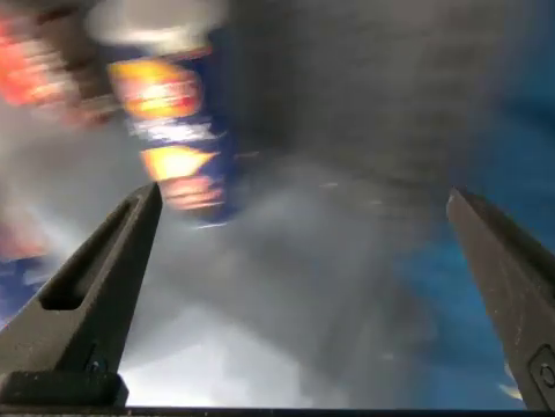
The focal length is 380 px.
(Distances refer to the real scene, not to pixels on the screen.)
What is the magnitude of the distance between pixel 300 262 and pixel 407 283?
10.2 cm

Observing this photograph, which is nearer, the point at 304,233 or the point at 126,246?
the point at 126,246

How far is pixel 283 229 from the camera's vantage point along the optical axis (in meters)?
0.396

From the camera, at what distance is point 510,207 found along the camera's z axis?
0.175 m

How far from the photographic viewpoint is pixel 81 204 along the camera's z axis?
44.1 cm

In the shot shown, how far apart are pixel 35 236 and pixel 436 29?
434mm

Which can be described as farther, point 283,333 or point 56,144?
point 56,144

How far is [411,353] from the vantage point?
0.310 m

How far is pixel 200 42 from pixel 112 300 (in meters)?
0.214

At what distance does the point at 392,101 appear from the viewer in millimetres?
296

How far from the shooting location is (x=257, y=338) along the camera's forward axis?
1.071 ft

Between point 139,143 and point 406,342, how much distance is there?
0.399 m

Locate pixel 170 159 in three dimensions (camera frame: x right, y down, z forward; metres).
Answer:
(-0.095, -0.043, 0.334)

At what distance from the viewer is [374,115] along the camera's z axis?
0.315 meters

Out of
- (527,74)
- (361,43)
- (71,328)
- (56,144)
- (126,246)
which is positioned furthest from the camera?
(56,144)

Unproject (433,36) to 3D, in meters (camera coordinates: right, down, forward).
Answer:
(0.103, -0.114, 0.249)

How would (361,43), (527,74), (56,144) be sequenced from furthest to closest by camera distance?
1. (56,144)
2. (361,43)
3. (527,74)

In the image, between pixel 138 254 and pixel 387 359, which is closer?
pixel 138 254

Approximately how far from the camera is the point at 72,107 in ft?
1.594

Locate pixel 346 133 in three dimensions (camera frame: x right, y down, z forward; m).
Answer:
(0.062, -0.068, 0.345)

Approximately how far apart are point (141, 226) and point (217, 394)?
0.243 meters

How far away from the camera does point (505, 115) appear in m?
0.181

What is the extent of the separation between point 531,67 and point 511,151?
0.132 feet
